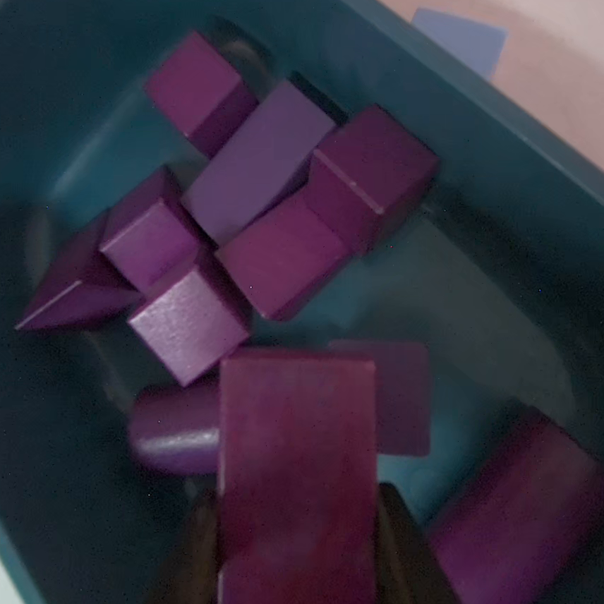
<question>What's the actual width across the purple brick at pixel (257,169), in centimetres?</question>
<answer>3.1</answer>
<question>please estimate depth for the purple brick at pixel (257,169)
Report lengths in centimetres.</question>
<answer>17.9</answer>
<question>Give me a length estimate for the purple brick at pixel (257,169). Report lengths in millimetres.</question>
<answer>61</answer>
